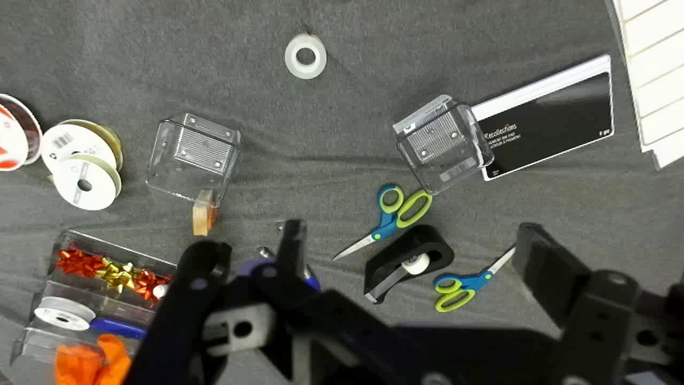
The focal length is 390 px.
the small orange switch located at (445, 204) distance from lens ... Small orange switch not visible.
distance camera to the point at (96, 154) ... 0.549m.
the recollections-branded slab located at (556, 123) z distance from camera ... 0.584m.
